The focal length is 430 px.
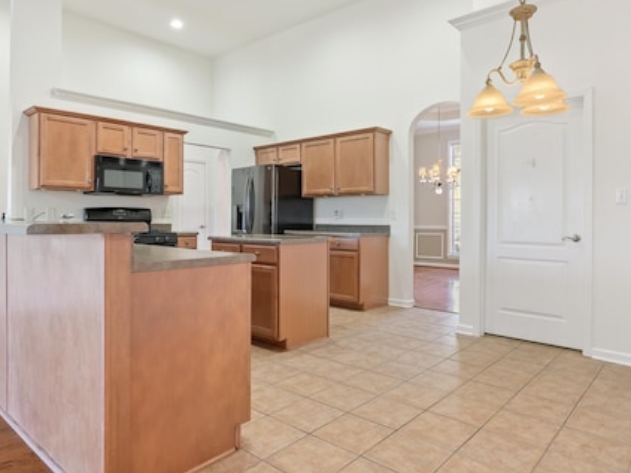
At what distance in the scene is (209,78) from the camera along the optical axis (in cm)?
789

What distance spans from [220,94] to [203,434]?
22.6ft

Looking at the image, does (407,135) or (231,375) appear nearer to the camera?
(231,375)

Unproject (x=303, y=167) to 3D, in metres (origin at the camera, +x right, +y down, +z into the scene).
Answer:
(-0.17, -0.99, 6.14)

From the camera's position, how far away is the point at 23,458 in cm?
206

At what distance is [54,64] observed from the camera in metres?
4.73

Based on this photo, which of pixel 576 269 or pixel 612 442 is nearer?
pixel 612 442

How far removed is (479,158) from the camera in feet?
13.3

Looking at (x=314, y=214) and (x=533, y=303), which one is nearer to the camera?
(x=533, y=303)

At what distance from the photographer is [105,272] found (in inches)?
62.1

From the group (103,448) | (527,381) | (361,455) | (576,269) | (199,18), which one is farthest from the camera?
(199,18)

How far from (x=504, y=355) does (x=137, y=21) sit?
6.58 meters

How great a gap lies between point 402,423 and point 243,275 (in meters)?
1.18

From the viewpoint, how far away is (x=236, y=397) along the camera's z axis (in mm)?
2113

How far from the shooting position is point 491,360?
3.44m

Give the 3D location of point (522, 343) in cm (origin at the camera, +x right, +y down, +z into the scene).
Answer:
(184, 94, 387)

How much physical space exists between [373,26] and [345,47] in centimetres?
50

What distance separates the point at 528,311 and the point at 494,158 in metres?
1.42

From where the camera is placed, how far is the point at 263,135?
6.96 m

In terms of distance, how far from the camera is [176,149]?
228 inches

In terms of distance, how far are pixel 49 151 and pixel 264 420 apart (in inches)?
153

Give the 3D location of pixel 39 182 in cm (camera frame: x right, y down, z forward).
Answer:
(-295, -59, 462)

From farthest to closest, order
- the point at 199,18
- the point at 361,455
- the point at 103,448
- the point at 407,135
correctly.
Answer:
the point at 199,18 > the point at 407,135 > the point at 361,455 > the point at 103,448
